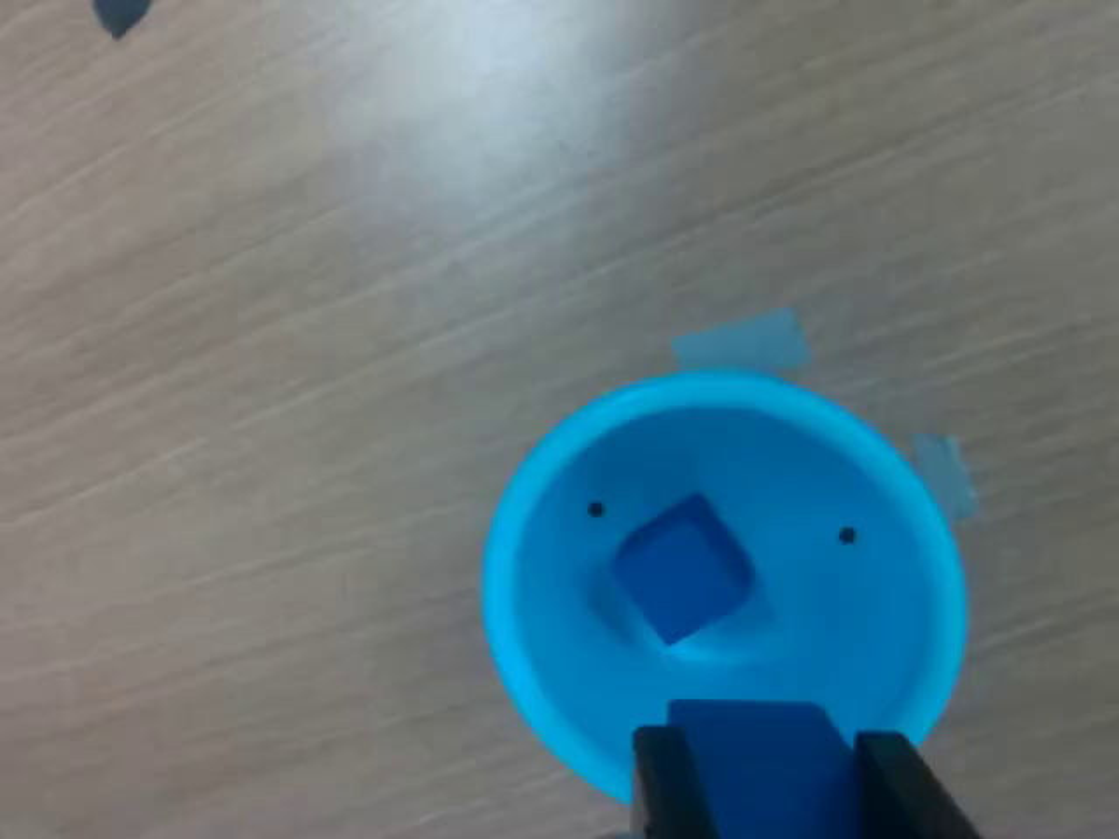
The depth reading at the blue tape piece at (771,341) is 0.28 m.
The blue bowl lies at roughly 0.27 m from the camera.
